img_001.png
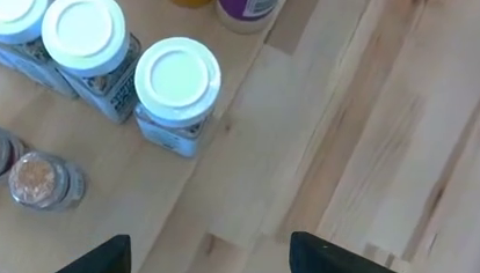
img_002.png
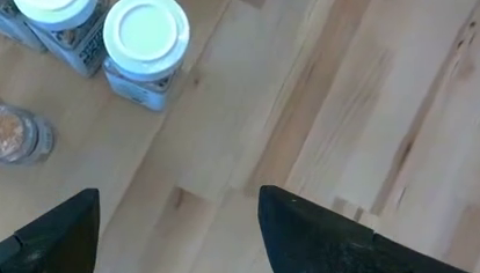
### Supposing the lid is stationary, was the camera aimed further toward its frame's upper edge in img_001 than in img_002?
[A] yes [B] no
A

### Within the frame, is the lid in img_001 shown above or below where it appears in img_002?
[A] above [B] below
B

